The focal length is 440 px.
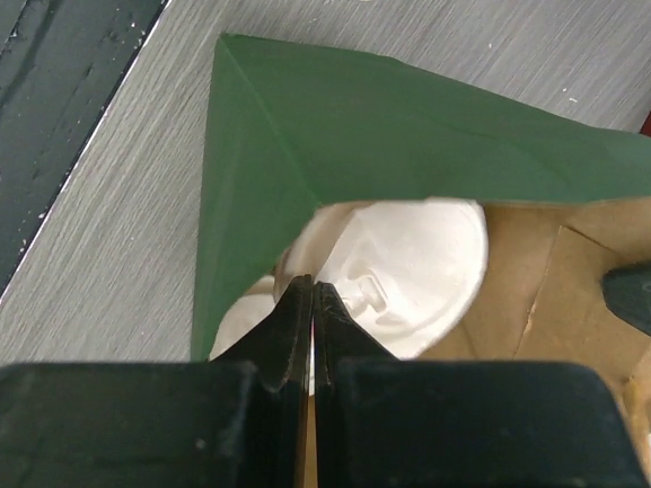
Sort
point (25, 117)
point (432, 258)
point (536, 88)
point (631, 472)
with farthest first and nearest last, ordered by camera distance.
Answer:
point (536, 88), point (25, 117), point (432, 258), point (631, 472)

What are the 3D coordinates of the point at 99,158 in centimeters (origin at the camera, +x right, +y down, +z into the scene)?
(-15.5, -5.9, 29.9)

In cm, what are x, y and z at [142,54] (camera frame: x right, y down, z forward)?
(-11.7, -12.1, 27.8)

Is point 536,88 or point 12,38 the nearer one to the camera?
point 12,38

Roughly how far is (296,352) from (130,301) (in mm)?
316

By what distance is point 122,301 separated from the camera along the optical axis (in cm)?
35.8

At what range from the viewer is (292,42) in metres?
0.30

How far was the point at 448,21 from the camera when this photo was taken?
0.34m

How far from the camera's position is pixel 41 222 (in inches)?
12.03

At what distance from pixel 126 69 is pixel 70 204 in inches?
4.06

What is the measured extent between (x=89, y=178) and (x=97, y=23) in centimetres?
10.1

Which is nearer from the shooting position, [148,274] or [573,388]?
[573,388]

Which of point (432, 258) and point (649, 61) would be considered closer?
point (432, 258)

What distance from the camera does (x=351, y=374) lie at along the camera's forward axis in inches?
1.39

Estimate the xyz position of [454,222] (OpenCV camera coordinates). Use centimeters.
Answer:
(4.5, -0.7, 15.4)

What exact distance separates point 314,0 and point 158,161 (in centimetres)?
15.6

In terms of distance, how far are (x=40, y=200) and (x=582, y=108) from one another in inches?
18.72

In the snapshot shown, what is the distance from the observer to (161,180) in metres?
0.32

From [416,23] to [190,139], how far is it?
0.19 meters

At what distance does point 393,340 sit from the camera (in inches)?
6.75

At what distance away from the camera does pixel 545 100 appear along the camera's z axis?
407mm

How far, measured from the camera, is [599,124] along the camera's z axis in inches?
17.53

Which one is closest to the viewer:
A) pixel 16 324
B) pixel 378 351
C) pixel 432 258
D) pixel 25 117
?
pixel 378 351
